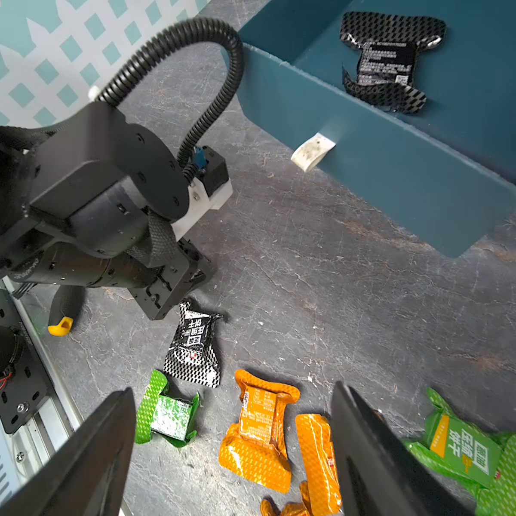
How much approach distance remains between the fingertips and the black-silver cookie packet near x=192, y=364 in metres? Digits only. -> 0.175
How far left or right should I steer the arm to line up with the black-silver cookie packet near x=192, y=364 in metres? Digits only. Count right as positive. -> -0.042
